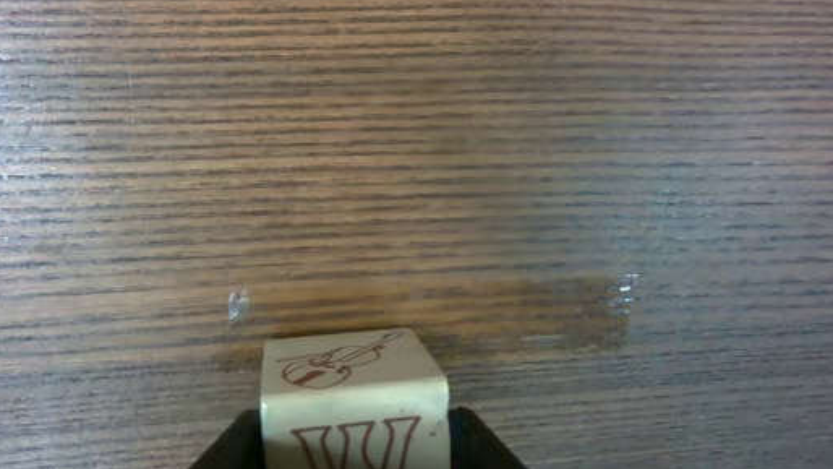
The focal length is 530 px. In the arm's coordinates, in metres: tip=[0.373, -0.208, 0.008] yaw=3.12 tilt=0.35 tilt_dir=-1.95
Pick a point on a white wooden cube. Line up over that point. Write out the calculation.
White wooden cube: at (352, 385)
Going straight down, the gripper lands at: (354, 437)
Offset right in the picture ≈ -0.001 m
Offset up in the picture ≈ 0.014 m
Picture right, in the arm's axes = (cos(yaw), sin(yaw)) = (cos(3.12), sin(3.12)) = (-1.000, 0.022)
Picture up, in the arm's axes = (-sin(yaw), cos(yaw)) = (-0.022, -1.000)
Move = offset right × picture right + offset up × picture up = -0.001 × (-1.000, 0.022) + 0.014 × (-0.022, -1.000) = (0.001, -0.014) m
New position = tip + move = (0.373, -0.208) + (0.001, -0.014) = (0.374, -0.222) m
Length of the move = √(0.001² + (-0.014)²) = 0.014 m
Lined up already (within 0.02 m)? 0.014 < 0.02, so yes
